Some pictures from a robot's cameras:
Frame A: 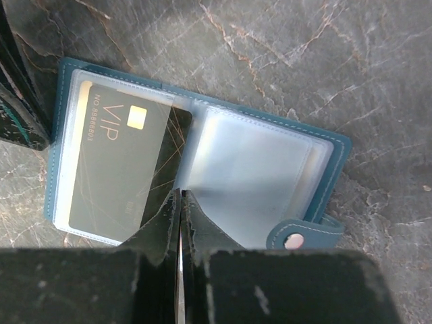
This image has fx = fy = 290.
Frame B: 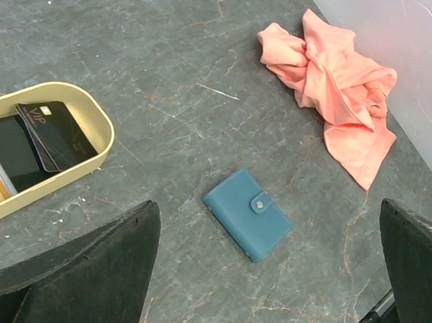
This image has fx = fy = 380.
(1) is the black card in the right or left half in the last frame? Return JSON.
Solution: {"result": "left"}
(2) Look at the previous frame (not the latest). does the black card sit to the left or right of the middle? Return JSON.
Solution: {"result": "left"}
